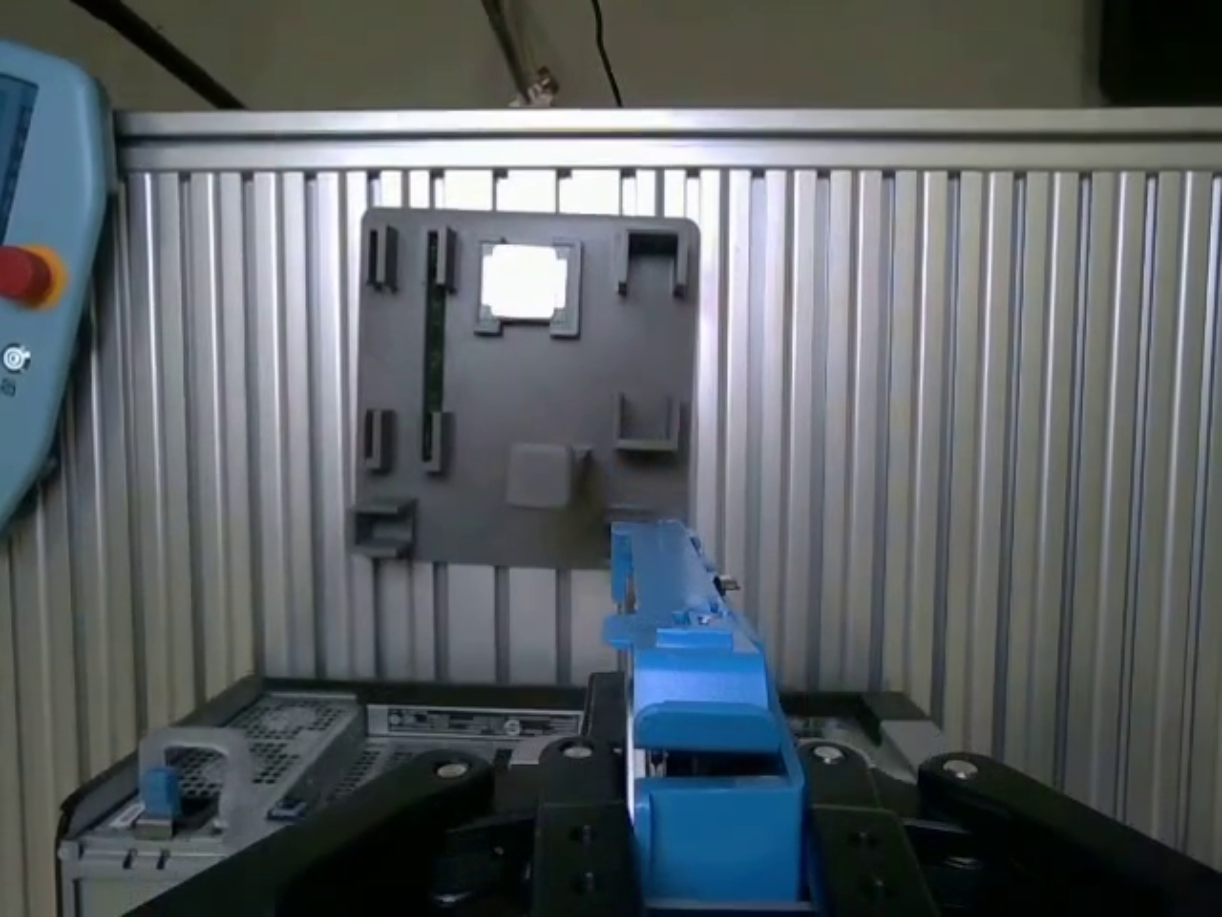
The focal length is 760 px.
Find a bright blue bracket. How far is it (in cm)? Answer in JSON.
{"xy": [718, 839], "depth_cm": 9.6}
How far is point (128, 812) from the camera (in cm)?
33.0
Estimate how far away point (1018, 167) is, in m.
0.46
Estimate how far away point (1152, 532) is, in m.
0.47
